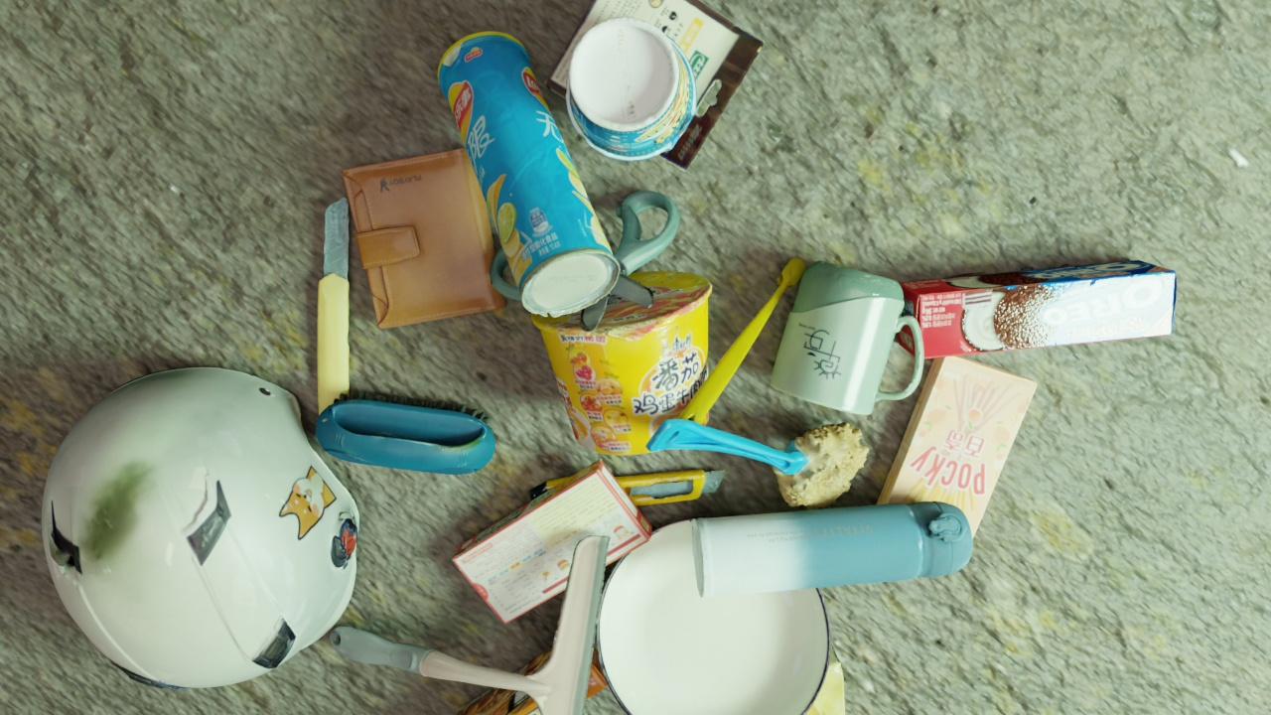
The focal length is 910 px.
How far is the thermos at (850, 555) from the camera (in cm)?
73.7
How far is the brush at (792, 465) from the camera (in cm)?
69.5
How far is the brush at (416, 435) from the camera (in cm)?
73.8
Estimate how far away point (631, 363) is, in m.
0.650
